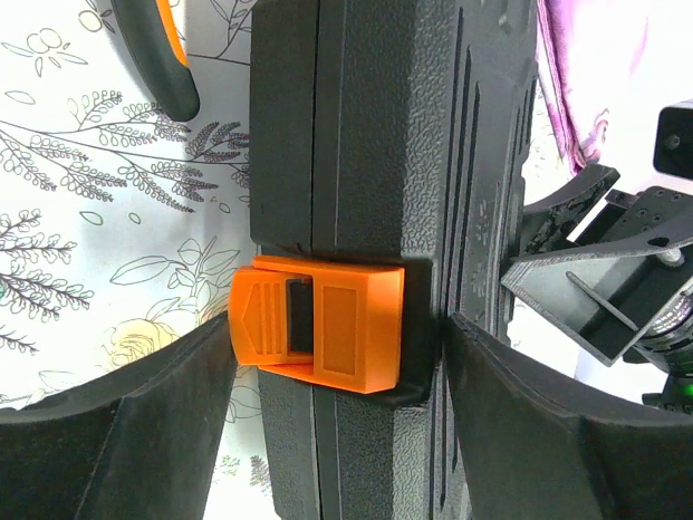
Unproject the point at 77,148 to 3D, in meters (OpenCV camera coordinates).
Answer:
(-0.081, -0.033, 0.130)

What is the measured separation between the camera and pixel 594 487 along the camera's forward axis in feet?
0.194

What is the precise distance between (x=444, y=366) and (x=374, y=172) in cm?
7.2

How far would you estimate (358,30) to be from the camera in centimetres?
11.7

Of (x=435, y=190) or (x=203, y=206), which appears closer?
(x=435, y=190)

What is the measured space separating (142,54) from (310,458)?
0.469 ft

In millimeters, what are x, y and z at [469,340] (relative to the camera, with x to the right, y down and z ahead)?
(34, 22, 119)

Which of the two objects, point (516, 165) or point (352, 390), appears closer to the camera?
point (352, 390)

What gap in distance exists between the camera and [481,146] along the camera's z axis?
0.157 m

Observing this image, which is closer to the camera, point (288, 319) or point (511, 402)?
point (511, 402)

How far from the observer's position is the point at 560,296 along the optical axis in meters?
0.217

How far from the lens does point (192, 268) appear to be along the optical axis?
0.538ft

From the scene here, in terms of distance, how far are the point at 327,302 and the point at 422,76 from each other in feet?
0.218

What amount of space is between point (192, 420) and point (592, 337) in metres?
0.206

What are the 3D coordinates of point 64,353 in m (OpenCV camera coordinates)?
(-0.089, 0.030, 0.136)

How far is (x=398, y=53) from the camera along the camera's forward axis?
0.113m

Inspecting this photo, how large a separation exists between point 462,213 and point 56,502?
0.131 metres

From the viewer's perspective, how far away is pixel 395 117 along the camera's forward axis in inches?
4.53

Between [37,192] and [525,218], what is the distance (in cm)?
24.0

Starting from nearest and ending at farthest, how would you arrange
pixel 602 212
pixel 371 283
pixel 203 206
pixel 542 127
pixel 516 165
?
pixel 371 283 → pixel 203 206 → pixel 516 165 → pixel 602 212 → pixel 542 127

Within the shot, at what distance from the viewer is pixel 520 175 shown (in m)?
0.208

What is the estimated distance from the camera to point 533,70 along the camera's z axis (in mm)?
200

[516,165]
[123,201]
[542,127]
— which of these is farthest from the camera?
[542,127]
